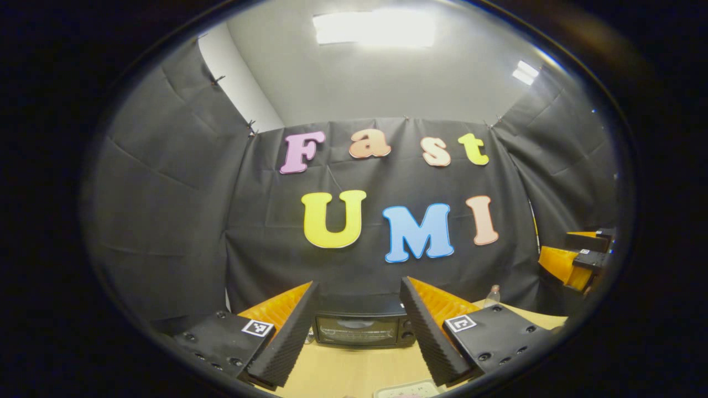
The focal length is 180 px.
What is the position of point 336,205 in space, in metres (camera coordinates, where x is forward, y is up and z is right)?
(0.953, -0.023, -0.103)

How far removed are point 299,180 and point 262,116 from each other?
1.768 metres

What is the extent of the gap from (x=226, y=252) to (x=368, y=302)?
0.847 m

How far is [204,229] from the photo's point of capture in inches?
27.00

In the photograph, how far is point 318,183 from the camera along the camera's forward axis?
1022 millimetres

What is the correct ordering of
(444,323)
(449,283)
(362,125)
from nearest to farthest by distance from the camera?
(444,323) → (449,283) → (362,125)

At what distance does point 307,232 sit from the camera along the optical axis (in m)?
0.889

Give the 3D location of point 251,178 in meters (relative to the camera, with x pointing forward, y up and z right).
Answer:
(1.052, 0.182, -0.709)

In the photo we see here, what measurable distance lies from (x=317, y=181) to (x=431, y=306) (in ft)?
3.296

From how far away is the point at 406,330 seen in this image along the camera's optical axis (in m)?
0.419

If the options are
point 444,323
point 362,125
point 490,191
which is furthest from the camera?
point 362,125

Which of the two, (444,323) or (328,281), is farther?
(328,281)

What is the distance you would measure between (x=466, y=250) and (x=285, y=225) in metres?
1.010

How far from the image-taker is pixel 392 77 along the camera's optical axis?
1.801 metres

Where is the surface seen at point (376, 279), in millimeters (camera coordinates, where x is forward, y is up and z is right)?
(790, -431, 105)

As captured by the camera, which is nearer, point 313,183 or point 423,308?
point 423,308

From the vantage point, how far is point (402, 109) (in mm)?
2289

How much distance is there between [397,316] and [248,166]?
52.39 inches

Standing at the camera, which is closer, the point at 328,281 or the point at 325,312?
the point at 325,312

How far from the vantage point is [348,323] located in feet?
1.465

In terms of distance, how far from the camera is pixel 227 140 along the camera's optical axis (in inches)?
36.39

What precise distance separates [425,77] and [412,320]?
8.940ft

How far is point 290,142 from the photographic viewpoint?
46.72 inches
